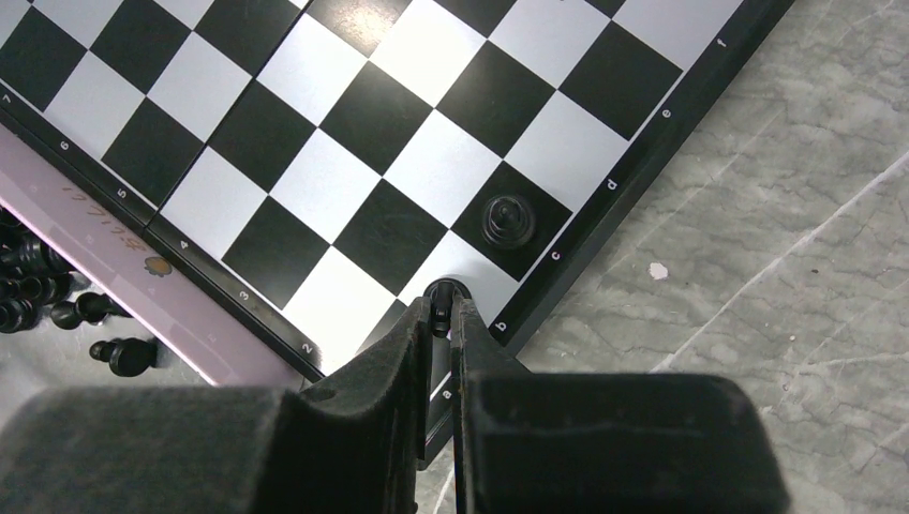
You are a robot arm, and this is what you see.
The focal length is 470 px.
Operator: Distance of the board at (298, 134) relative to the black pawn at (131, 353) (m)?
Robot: Around 0.112 m
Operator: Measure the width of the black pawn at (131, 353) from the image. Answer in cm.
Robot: Around 1.4 cm
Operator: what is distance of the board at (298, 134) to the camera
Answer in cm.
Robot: Around 17.5 cm
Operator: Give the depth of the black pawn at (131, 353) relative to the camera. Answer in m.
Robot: Around 0.186 m
